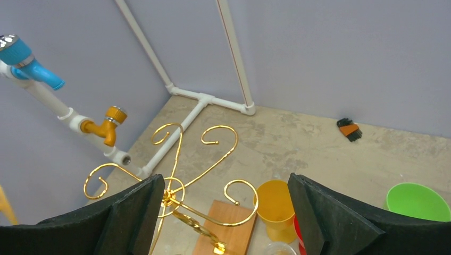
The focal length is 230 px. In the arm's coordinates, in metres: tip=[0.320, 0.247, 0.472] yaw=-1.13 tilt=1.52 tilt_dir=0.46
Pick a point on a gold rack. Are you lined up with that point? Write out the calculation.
Gold rack: at (169, 202)
Where the gripper would land, going straight down: below the picture
Gap right in the picture ≈ -0.117 m
Gap up in the picture ≈ 0.051 m
Picture right, in the arm's axes = (cos(yaw), sin(yaw)) = (cos(-1.13), sin(-1.13)) = (0.427, -0.904)
Picture up, in the arm's axes = (-sin(yaw), cos(yaw)) = (0.904, 0.427)
Move = gap right × picture right + gap up × picture up = -0.117 × (0.427, -0.904) + 0.051 × (0.904, 0.427) = (-0.004, 0.128) m
Target = tip + move = (0.320, 0.247) + (-0.004, 0.128) = (0.316, 0.375) m
Distance to move = √((-0.004)² + 0.128²) = 0.128 m
Lined up (within 0.02 m)? 0.128 ≥ 0.02, so no
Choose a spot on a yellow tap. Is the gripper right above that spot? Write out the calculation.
Yellow tap: at (103, 130)
Where the gripper would land, going straight down: below the picture
Gap right in the picture ≈ -0.297 m
Gap up in the picture ≈ 0.221 m
Picture right, in the arm's axes = (cos(yaw), sin(yaw)) = (cos(-1.13), sin(-1.13)) = (0.427, -0.904)
Picture up, in the arm's axes = (-sin(yaw), cos(yaw)) = (0.904, 0.427)
Move = gap right × picture right + gap up × picture up = -0.297 × (0.427, -0.904) + 0.221 × (0.904, 0.427) = (0.073, 0.363) m
Target = tip + move = (0.320, 0.247) + (0.073, 0.363) = (0.393, 0.610) m
Distance to move = √(0.073² + 0.363²) = 0.370 m
Lined up (within 0.02 m)? 0.370 ≥ 0.02, so no
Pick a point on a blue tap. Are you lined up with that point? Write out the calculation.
Blue tap: at (16, 54)
Where the gripper would land, going straight down: below the picture
Gap right in the picture ≈ -0.287 m
Gap up in the picture ≈ 0.202 m
Picture right, in the arm's axes = (cos(yaw), sin(yaw)) = (cos(-1.13), sin(-1.13)) = (0.427, -0.904)
Picture up, in the arm's axes = (-sin(yaw), cos(yaw)) = (0.904, 0.427)
Move = gap right × picture right + gap up × picture up = -0.287 × (0.427, -0.904) + 0.202 × (0.904, 0.427) = (0.060, 0.346) m
Target = tip + move = (0.320, 0.247) + (0.060, 0.346) = (0.380, 0.593) m
Distance to move = √(0.060² + 0.346²) = 0.351 m
Lined up (within 0.02 m)? 0.351 ≥ 0.02, so no
